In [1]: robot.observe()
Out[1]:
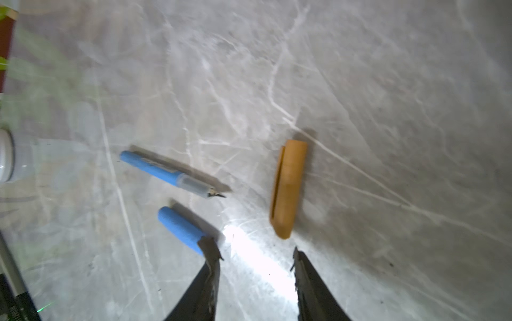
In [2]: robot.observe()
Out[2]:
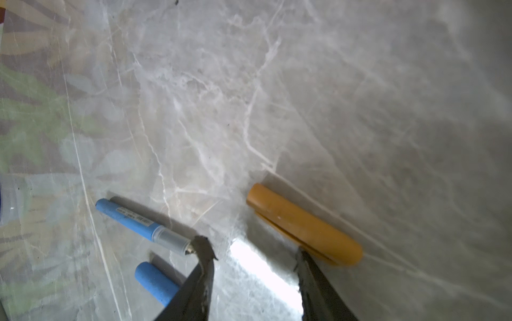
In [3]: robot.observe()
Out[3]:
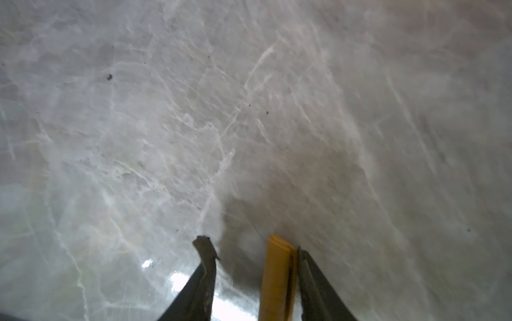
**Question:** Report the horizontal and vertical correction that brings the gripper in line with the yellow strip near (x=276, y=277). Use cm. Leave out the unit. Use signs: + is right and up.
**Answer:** [+1.2, -0.6]

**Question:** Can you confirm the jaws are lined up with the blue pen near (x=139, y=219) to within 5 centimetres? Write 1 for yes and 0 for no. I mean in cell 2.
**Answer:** 0

